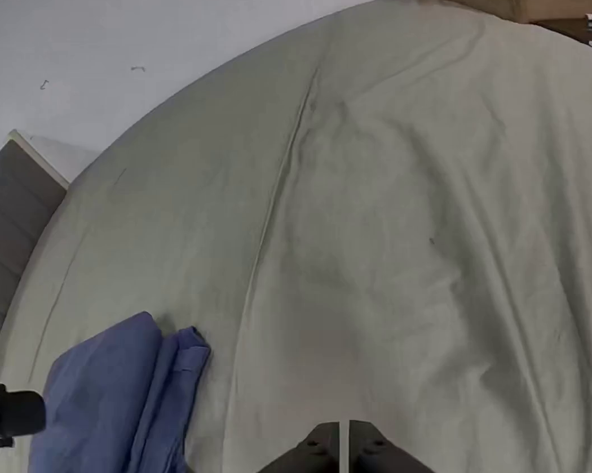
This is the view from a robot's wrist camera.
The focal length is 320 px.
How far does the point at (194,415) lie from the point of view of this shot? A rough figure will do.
20 cm.
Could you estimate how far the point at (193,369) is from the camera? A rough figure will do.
21 cm.
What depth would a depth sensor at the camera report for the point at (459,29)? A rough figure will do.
44 cm.
